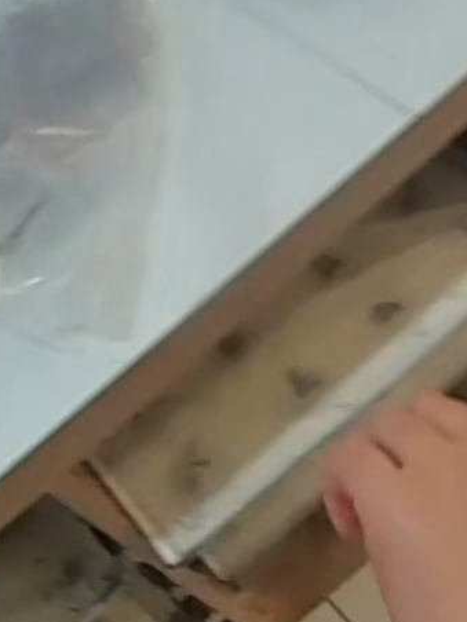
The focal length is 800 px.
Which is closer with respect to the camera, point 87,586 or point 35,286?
point 35,286

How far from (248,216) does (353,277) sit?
190 mm

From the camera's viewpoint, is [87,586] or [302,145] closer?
[302,145]

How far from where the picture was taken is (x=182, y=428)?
2.079ft

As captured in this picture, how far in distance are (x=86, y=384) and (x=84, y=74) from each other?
230 mm

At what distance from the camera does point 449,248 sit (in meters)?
0.662

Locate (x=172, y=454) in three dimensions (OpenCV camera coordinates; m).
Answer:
(-0.048, 0.114, 0.622)

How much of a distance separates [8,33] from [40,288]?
8.87 inches

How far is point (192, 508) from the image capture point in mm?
598

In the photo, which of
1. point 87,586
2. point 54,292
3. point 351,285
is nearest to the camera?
point 54,292

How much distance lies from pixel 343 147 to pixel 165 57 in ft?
0.462

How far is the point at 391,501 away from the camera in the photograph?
236 millimetres

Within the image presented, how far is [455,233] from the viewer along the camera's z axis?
668mm

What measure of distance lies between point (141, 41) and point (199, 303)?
0.199 m

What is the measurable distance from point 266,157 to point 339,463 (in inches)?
11.98

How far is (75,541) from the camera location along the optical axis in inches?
24.55

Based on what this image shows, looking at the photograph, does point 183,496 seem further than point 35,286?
Yes

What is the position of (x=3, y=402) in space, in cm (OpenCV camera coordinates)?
(-14.1, 5.7, 48.3)

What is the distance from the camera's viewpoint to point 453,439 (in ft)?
0.839

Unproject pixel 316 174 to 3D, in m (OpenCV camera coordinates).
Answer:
(0.051, -0.083, 0.517)

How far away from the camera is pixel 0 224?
0.528 m

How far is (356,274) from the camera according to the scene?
0.689 meters

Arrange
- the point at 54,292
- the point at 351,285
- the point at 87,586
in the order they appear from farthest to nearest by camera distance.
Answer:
the point at 351,285 → the point at 87,586 → the point at 54,292
